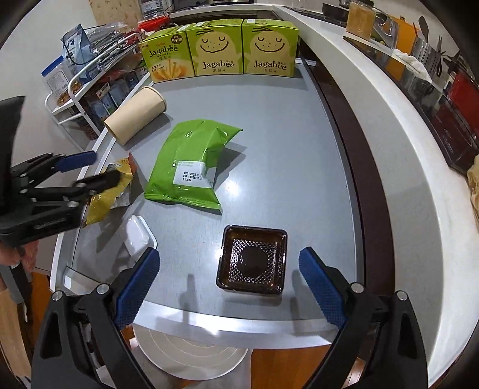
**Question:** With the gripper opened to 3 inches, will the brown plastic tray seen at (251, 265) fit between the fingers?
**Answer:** Yes.

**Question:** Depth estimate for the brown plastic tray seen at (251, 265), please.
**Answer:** Relative to the camera, the brown plastic tray seen at (251, 265) sits at a depth of 6 inches.

